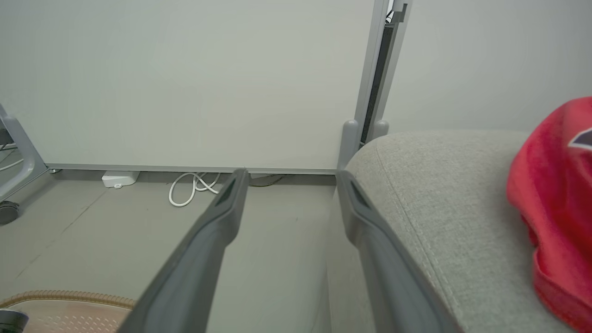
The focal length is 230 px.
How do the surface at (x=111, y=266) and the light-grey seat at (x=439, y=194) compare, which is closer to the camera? The light-grey seat at (x=439, y=194) is closer.
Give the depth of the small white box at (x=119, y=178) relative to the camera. It's 27.9 inches away.
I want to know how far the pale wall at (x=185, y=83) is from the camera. The pale wall at (x=185, y=83) sits about 21.3 inches away.
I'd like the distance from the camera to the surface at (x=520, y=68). Around 19.9 inches.
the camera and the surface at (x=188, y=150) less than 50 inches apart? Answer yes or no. Yes
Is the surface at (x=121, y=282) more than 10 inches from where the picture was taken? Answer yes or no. Yes
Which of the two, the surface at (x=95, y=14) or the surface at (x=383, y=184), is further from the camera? The surface at (x=95, y=14), I'd say.
